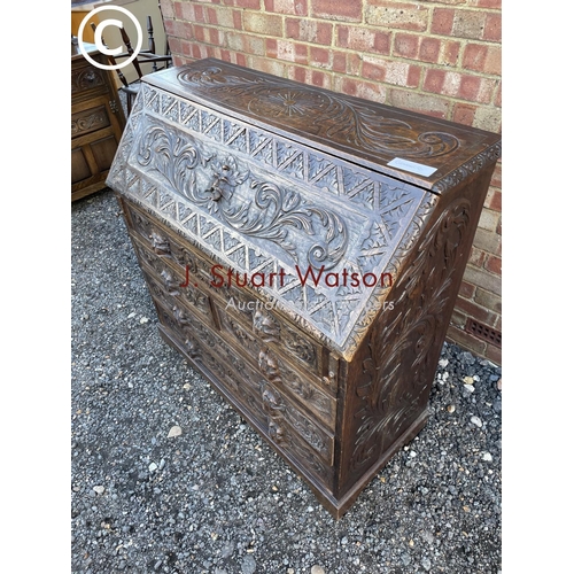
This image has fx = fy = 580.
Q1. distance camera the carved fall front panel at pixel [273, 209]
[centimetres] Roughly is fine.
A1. 156 cm.

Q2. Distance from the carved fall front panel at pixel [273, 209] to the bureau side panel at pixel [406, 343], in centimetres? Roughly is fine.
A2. 52 cm.

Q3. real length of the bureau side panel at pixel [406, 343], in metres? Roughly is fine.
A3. 1.04 m.

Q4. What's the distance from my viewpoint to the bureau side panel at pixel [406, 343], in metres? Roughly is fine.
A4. 1.62 m.

